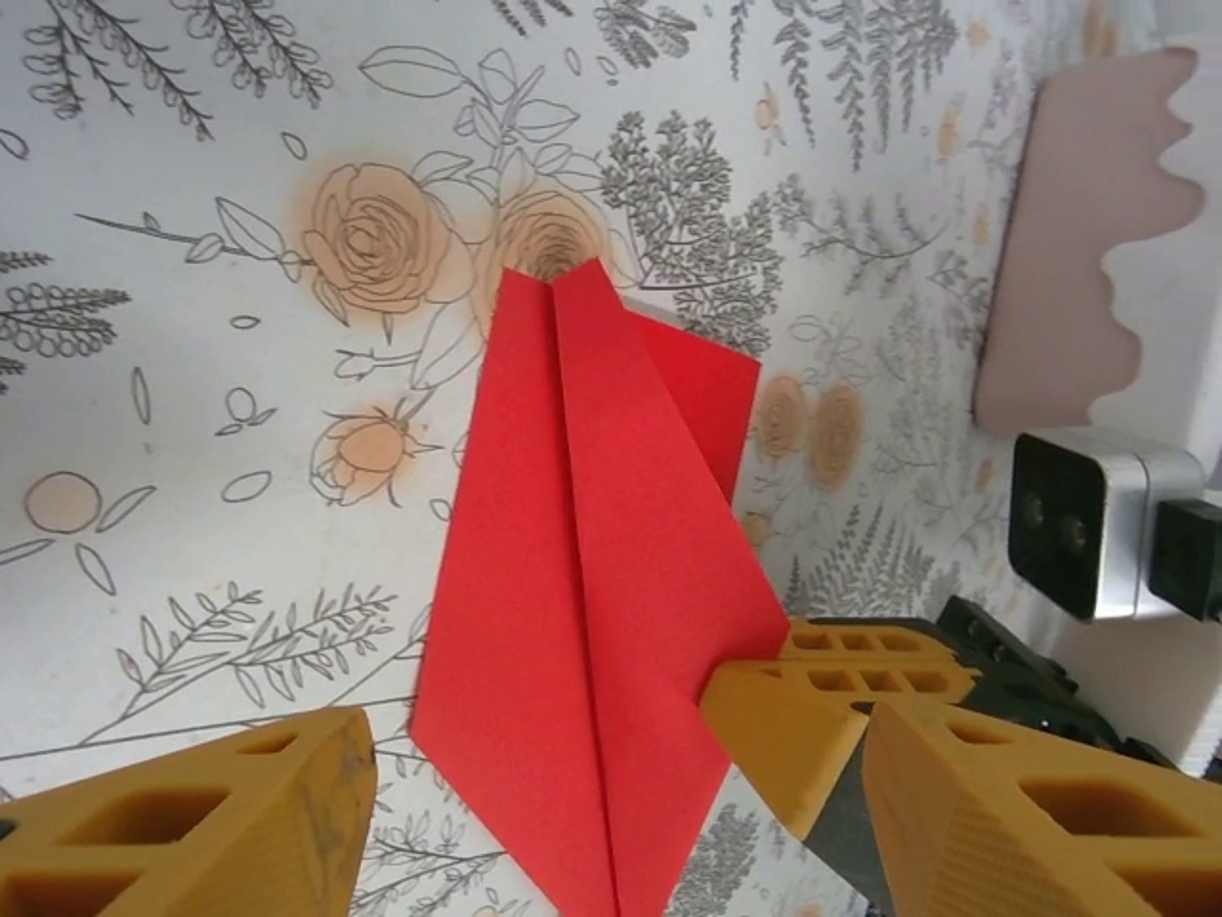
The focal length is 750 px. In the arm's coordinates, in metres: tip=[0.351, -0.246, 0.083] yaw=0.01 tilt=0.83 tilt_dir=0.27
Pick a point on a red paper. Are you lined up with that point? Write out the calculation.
Red paper: pixel (604, 581)
Spot straight below the gripper: (342, 583)
Gap right in the image ≈ 0.060 m
Gap up in the image ≈ -0.016 m
Image right, in the arm's axes = (cos(yaw), sin(yaw)) = (cos(0.01), sin(0.01)) = (1.000, 0.010)
Image up, in the arm's axes = (-sin(yaw), cos(yaw)) = (-0.010, 1.000)
Move = gap right × image right + gap up × image up = 0.060 × (1.000, 0.010) + (-0.016) × (-0.010, 1.000) = (0.060, -0.015) m
New position = tip + move = (0.351, -0.246) + (0.060, -0.015) = (0.411, -0.261) m
Length of the move = √(0.060² + (-0.015)²) = 0.062 m
Lined up (within 0.02 m)? 0.062 ≥ 0.02, so no
